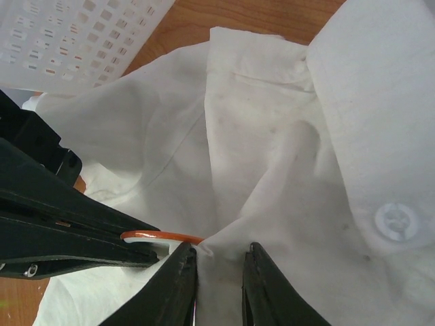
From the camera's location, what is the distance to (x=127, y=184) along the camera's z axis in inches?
7.71

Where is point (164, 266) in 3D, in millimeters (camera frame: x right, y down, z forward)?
(-15, 29, 73)

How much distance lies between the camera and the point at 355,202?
95 millimetres

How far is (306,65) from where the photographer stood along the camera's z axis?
13.0 cm

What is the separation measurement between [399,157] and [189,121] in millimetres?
120

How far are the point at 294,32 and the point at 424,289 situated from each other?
128 mm

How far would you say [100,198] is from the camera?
207 millimetres

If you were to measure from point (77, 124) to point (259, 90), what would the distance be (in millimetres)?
131

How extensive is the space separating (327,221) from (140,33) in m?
0.21

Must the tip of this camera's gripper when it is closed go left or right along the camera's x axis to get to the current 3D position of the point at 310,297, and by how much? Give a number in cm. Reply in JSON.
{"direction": "right", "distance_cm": 3.5}

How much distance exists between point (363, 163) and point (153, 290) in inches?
3.17

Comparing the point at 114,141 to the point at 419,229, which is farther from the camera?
the point at 114,141

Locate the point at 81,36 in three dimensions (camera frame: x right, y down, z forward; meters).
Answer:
(-0.104, -0.096, 0.201)

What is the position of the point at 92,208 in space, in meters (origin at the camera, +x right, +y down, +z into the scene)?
(-0.050, 0.019, 0.106)

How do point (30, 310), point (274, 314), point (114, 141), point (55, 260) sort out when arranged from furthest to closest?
point (30, 310) → point (114, 141) → point (55, 260) → point (274, 314)

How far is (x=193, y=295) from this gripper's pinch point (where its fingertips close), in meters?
0.02

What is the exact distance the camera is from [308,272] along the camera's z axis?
0.346 ft

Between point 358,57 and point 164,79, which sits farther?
point 164,79

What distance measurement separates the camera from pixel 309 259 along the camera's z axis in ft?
0.35

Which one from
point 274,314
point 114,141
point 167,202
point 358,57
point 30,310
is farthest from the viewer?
point 30,310

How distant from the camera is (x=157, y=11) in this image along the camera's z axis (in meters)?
0.22

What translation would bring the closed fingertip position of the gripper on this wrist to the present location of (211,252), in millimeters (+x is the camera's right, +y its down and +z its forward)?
(-4, -1, -3)

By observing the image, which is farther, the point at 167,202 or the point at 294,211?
the point at 167,202

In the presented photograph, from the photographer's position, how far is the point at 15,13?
0.535ft

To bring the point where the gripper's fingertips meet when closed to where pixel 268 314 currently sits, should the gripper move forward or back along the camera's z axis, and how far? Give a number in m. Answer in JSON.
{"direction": "back", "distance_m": 0.041}

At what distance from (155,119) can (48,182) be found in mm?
99

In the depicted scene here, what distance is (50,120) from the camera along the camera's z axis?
18.8cm
